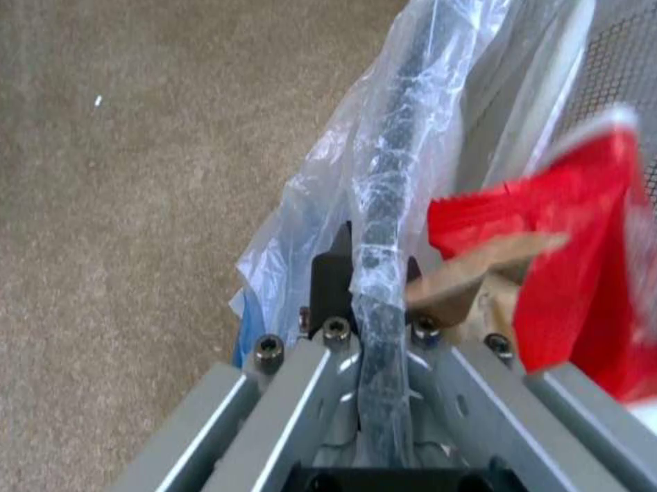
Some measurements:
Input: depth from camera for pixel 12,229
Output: approx. 35.9 centimetres
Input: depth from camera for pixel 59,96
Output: approx. 41.5 centimetres
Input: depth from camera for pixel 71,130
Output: approx. 40.4 centimetres
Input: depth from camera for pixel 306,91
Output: approx. 47.2 centimetres
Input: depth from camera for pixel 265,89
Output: approx. 46.3 centimetres
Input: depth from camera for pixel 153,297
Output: approx. 35.9 centimetres
